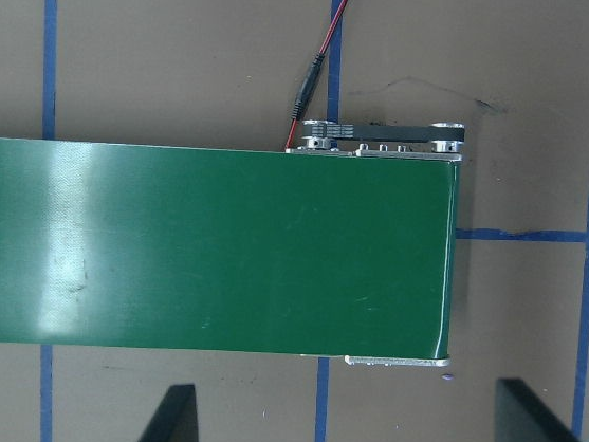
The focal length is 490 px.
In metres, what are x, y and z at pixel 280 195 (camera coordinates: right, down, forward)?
(-0.010, -0.019, 0.364)

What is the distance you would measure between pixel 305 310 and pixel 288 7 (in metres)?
0.255

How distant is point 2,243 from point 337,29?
0.317 meters

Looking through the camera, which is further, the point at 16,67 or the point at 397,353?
the point at 16,67

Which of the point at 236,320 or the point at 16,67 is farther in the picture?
the point at 16,67

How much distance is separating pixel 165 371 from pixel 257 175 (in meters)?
0.206

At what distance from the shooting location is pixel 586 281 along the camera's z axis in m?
0.441

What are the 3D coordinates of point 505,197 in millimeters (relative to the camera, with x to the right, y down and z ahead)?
(190, -21, 433)

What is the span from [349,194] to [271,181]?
0.059 m

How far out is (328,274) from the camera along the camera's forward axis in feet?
1.215

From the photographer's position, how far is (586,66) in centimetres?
42.4

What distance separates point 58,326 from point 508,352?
38.2cm

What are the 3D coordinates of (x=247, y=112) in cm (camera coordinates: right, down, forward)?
(-4.0, -9.4, 42.3)

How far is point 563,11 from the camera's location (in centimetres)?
42.0

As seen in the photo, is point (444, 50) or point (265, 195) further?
point (444, 50)

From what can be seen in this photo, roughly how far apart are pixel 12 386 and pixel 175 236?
223mm

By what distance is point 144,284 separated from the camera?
37.2 cm

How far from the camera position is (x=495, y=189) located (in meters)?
0.433

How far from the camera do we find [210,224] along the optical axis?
1.205 ft

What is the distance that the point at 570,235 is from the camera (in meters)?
0.437

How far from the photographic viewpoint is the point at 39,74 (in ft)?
1.375
